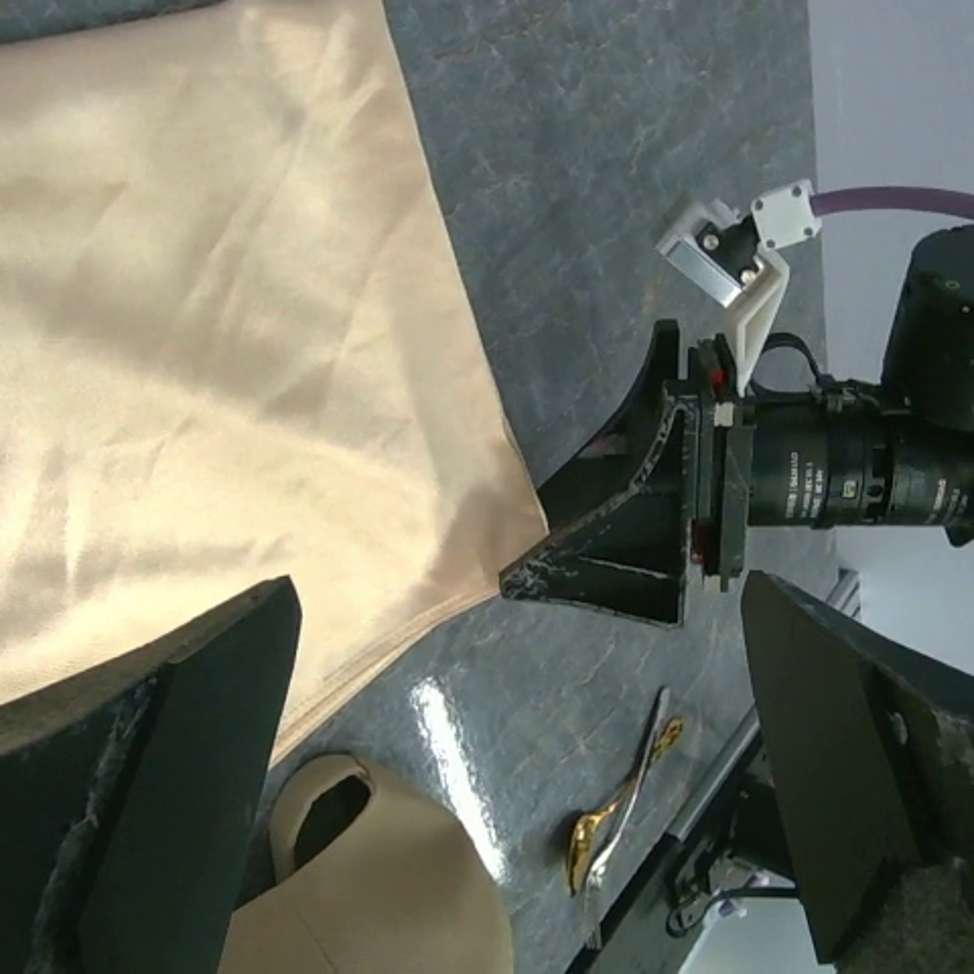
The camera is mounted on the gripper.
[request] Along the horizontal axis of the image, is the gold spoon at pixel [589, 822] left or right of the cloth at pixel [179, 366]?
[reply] right
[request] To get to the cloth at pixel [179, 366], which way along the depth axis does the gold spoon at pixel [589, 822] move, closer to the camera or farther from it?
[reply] closer
